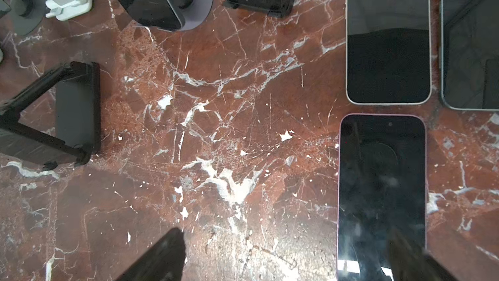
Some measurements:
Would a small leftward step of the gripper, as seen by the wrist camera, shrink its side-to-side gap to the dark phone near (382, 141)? No
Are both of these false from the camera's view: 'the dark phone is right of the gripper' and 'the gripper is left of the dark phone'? No
